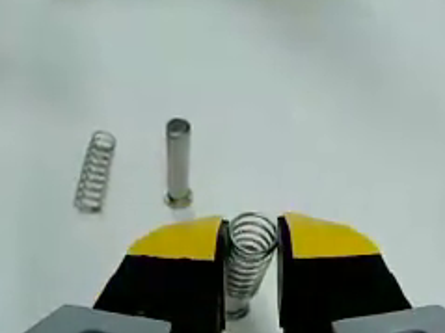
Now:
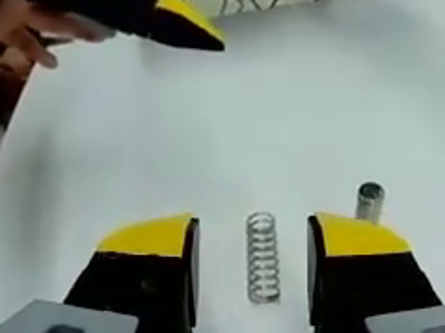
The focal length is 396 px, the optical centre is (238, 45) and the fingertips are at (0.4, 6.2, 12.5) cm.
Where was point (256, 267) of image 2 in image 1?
[86, 178]
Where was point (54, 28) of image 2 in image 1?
out of view
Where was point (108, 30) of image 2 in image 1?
out of view
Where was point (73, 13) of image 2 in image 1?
out of view
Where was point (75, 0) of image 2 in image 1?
out of view
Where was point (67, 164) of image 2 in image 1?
out of view
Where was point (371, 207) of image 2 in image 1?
[180, 142]
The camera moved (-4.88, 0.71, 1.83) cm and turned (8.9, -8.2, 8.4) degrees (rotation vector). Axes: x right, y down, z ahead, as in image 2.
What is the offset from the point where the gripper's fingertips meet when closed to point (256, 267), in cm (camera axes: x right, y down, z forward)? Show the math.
Match in image 1: (86, 178)
Lens distortion: too large to triangulate
Depth by eye ~ 17.9 cm
Right of the camera ~ 0.9 cm
Down from the camera ~ 11.4 cm
From the fingertips = (right, down, depth) - fingertips = (0.9, 11.4, 17.9) - (0.4, 6.2, 12.5) = (0.5, 5.2, 5.4) cm
Between the fingers? no
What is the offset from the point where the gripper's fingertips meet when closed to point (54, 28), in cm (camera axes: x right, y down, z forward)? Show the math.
Match in image 1: out of view, so can't triangulate
Depth by eye ~ 26.0 cm
Right of the camera ~ -13.1 cm
Down from the camera ~ -1.2 cm
From the fingertips = (right, down, depth) - fingertips = (-13.1, -1.2, 26.0) - (0.4, 6.2, 12.5) = (-13.5, -7.4, 13.5) cm
Between the fingers? no
